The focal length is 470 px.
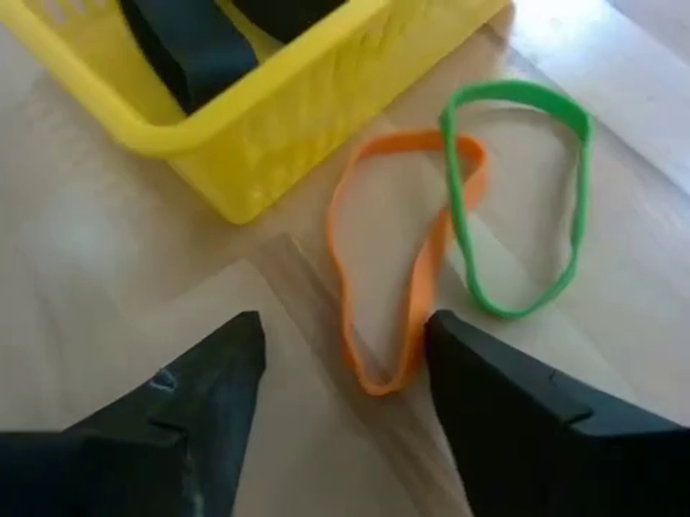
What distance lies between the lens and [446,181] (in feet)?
0.419

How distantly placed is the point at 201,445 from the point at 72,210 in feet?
0.288

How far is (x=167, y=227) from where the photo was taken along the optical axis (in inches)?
4.67

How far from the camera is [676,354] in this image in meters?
0.113

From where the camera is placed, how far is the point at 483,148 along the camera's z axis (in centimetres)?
12.9

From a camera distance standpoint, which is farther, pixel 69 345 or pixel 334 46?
pixel 69 345

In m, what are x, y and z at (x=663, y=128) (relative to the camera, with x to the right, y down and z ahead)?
(0.090, -0.037, 0.138)

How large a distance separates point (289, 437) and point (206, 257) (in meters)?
0.048

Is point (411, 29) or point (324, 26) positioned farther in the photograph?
point (411, 29)

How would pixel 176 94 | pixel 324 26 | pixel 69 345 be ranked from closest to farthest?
1. pixel 324 26
2. pixel 69 345
3. pixel 176 94

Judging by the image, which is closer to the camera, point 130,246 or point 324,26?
point 324,26

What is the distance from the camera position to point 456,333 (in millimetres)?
94

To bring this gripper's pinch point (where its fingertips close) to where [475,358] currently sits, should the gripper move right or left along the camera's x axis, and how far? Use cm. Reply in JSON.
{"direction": "right", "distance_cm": 2.0}

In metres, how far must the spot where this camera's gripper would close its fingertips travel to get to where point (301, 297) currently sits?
0.016

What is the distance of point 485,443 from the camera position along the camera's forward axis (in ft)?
0.269

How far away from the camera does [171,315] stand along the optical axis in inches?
4.34

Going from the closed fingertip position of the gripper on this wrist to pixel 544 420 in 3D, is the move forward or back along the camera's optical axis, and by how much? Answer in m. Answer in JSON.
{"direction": "back", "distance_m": 0.044}

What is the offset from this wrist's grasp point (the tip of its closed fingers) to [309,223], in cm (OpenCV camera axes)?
(-1.2, -2.7, 1.2)

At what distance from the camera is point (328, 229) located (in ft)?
0.394

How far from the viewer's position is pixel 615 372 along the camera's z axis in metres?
0.111

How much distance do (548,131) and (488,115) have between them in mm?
17

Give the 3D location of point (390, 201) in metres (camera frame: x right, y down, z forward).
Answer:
(0.012, -0.015, 0.125)

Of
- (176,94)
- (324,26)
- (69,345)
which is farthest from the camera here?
(176,94)

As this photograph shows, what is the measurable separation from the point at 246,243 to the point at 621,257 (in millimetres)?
94

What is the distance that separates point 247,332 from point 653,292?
0.098 m

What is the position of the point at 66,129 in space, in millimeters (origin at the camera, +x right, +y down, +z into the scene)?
(-80, -37, 128)

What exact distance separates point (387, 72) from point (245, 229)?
5.4cm
